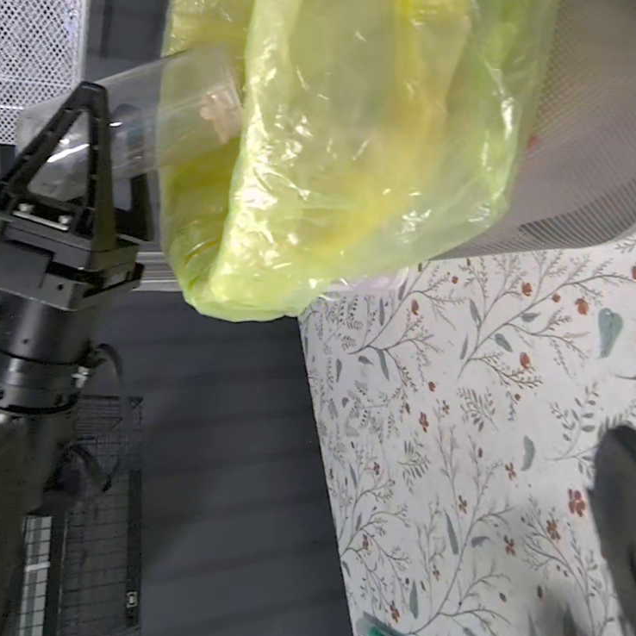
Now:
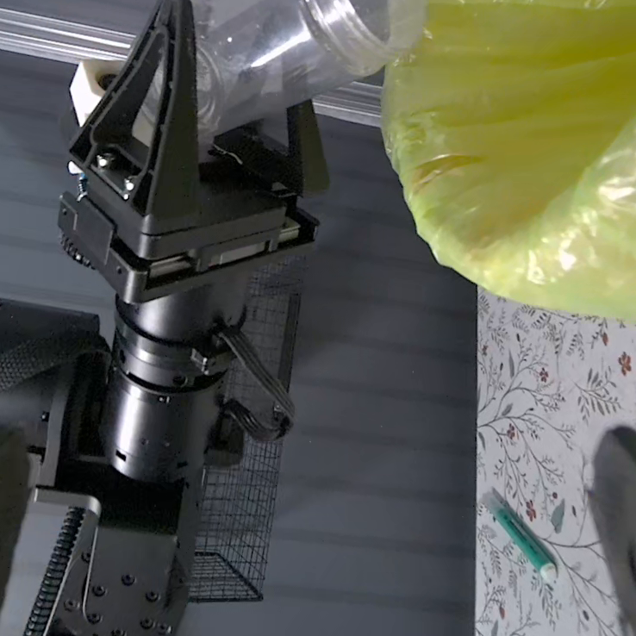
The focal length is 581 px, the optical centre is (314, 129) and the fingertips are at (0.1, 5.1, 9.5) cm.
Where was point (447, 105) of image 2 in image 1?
[207, 217]
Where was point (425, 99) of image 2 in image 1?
[191, 217]
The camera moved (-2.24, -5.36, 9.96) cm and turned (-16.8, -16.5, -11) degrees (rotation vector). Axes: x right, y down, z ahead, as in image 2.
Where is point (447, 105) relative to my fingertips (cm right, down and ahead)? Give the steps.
Match in image 1: (207, 217)
Lens distortion: small
With the camera's turn undone = (207, 217) rotated by (16.8, 16.5, 11) degrees = (378, 40)
Disparity in x = 378 - 447 = -69 px
Pixels from centre = 378 - 314 = 64 px
Depth = (focal length * move right - pixels from centre * move ahead) / disparity = (581 * (-2.24) - 64 * 9.96) / (-69) = (-1301.44 - 637.44) / (-69) = -1938.88 / (-69) = 28.1 cm
Right of the camera = (x - centre x) * depth / focal length = (447 - 314) * 28.1 / 581 = 6.4 cm
Down from the camera = (y - centre y) * depth / focal length = (105 - 129) * 28.1 / 581 = -1.2 cm
From the fingertips = (right, down, depth) - fingertips = (6.4, -1.2, 28.1) - (0.1, 5.1, 9.5) = (6.3, -6.3, 18.6) cm
Between the fingers? no
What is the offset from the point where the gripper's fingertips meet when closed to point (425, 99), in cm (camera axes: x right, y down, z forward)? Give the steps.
Match in image 1: (191, 217)
Lens distortion: small, but non-square pixels can throw off triangulation
Depth by eye ≈ 29.6 cm
Right of the camera = (x - centre x) * depth / focal length = (425 - 314) * 29.6 / 581 = 5.7 cm
Down from the camera = (y - centre y) * depth / focal length = (99 - 129) * 29.6 / 581 = -1.5 cm
From the fingertips = (right, down, depth) - fingertips = (5.7, -1.5, 29.6) - (0.1, 5.1, 9.5) = (5.6, -6.6, 20.1) cm
Between the fingers? no
